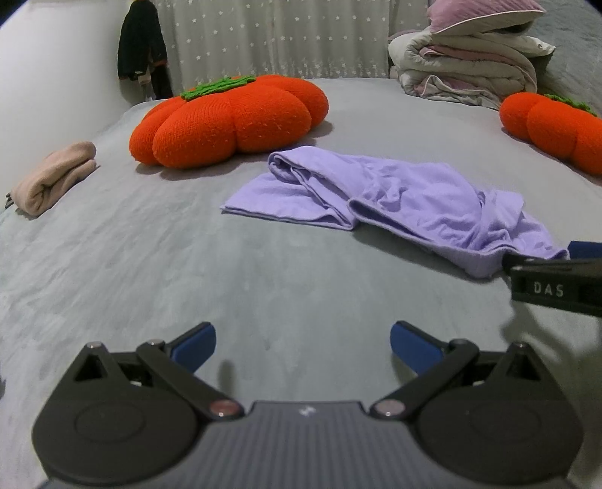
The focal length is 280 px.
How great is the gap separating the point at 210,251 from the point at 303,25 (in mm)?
2280

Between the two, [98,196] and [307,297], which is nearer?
[307,297]

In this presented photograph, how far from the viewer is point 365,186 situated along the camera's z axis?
0.871 ft

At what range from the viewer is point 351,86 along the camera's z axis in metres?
0.926

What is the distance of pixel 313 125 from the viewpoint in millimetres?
464

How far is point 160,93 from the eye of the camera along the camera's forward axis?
1.984 metres

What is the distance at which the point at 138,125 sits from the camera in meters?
0.402

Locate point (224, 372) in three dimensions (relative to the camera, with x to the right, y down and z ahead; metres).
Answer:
(-0.052, 0.072, 0.159)

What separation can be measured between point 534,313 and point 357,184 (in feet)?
0.665

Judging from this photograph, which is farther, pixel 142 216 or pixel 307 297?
pixel 142 216

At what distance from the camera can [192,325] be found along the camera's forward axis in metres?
0.186

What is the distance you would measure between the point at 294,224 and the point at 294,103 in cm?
23.4

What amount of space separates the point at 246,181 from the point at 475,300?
0.948 feet

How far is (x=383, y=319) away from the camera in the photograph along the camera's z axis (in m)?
0.181

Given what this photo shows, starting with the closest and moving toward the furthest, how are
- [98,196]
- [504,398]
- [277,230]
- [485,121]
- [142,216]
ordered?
[504,398]
[277,230]
[142,216]
[98,196]
[485,121]

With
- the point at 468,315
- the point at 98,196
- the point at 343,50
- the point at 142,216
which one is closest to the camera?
the point at 468,315

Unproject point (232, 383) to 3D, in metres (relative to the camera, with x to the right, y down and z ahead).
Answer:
(-0.045, 0.076, 0.154)

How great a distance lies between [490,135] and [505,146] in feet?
0.207

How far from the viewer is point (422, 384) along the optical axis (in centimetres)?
6.7

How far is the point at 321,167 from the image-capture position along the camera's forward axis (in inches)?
11.29

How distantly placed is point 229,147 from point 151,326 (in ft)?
0.926

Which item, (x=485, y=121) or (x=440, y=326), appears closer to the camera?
(x=440, y=326)

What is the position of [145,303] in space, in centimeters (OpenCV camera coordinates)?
(-13.4, 3.8, 20.3)
